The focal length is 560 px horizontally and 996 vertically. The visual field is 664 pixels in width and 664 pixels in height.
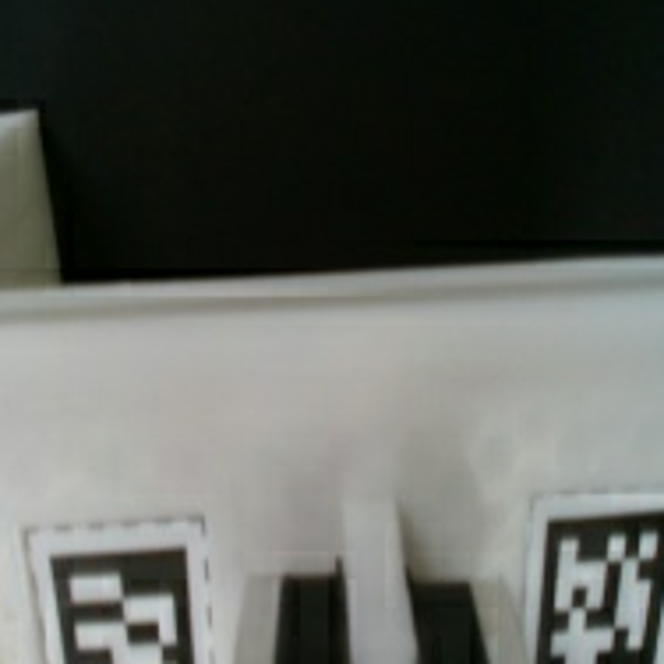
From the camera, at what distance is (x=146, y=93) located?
12.5 centimetres

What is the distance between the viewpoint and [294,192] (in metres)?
0.131

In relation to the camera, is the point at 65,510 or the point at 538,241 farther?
the point at 538,241

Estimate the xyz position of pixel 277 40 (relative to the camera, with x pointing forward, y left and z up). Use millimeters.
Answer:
(123, 12, 36)

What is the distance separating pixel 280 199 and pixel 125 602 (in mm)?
60

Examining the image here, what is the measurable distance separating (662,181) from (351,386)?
0.275 ft

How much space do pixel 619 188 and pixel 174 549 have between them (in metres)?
0.112

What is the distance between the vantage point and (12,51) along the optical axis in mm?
121

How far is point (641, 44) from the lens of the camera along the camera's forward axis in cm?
12.7

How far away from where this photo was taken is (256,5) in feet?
0.398

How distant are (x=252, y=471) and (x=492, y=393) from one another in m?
0.048

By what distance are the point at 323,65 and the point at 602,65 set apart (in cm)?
6.4

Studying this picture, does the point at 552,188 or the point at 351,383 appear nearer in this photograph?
the point at 351,383

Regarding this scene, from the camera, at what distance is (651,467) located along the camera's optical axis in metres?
0.114

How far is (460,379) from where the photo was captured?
0.108 m

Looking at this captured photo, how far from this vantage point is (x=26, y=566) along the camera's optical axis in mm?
113

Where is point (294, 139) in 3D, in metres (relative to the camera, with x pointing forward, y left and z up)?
(0.128, 0.009, 0.025)

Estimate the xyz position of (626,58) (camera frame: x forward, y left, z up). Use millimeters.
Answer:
(127, -67, 35)

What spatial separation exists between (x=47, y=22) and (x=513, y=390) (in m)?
0.107

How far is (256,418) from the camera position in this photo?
10.8 centimetres

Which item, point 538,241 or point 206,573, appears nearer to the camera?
point 206,573
